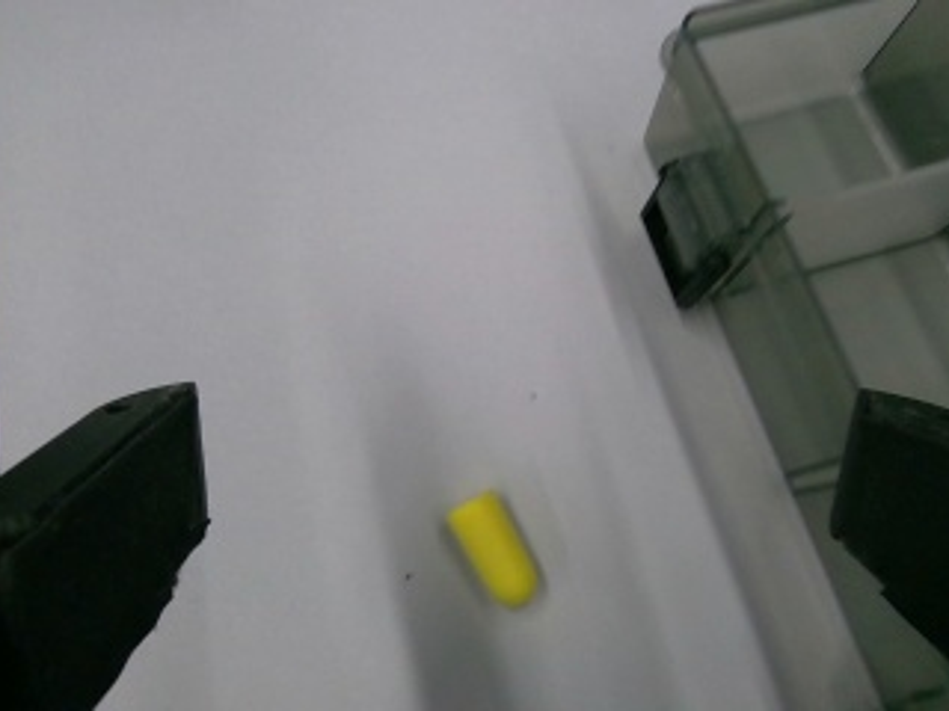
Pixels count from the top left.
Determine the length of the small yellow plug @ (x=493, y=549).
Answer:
about 2.5 cm
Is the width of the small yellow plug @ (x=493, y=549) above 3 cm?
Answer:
no
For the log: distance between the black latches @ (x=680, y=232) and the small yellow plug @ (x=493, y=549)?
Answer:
about 8.0 cm
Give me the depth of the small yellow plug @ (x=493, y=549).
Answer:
about 13.6 cm
